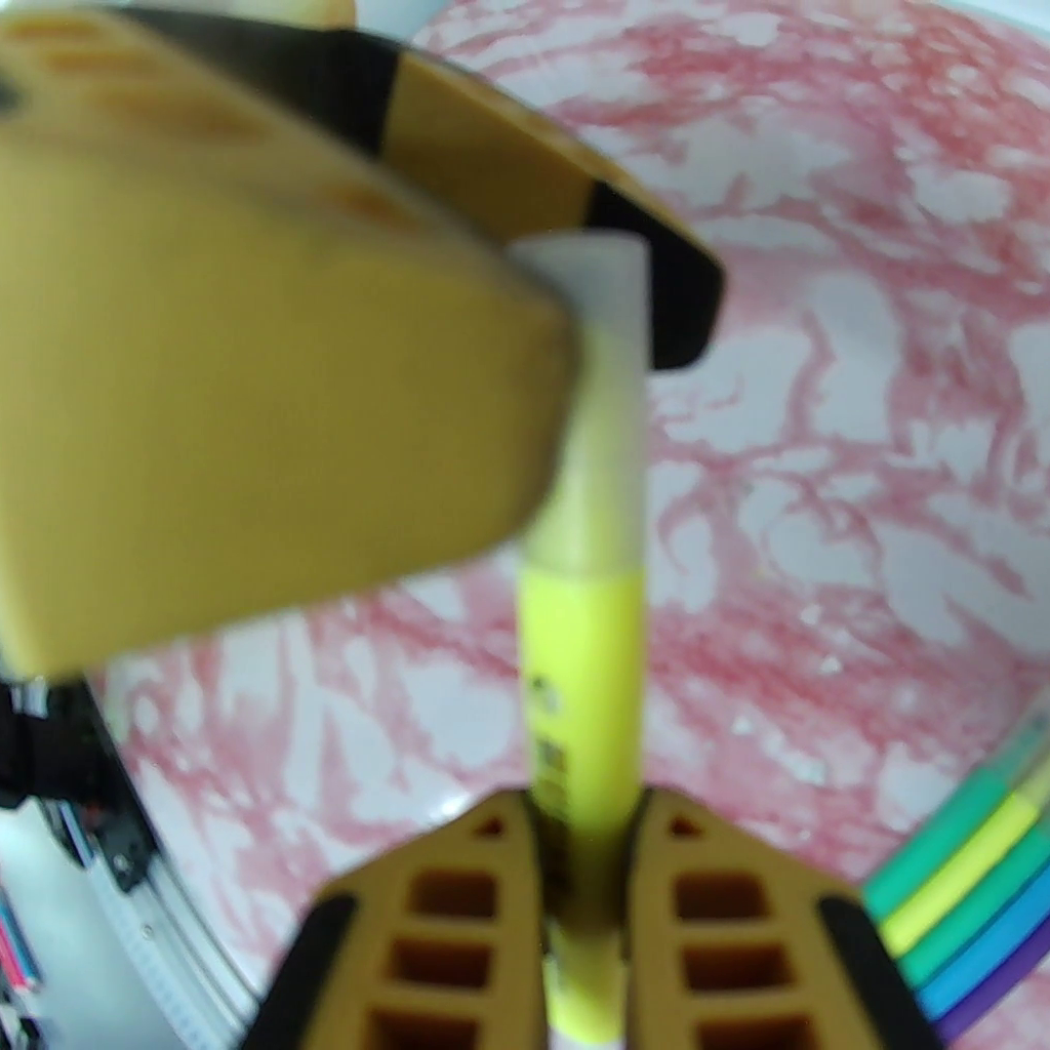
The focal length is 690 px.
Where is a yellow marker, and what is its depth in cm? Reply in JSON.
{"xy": [580, 574], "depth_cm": 7.1}
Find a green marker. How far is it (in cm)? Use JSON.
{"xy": [982, 793], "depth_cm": 17.5}
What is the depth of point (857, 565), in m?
0.226
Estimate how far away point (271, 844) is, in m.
0.281
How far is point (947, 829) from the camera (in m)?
0.175
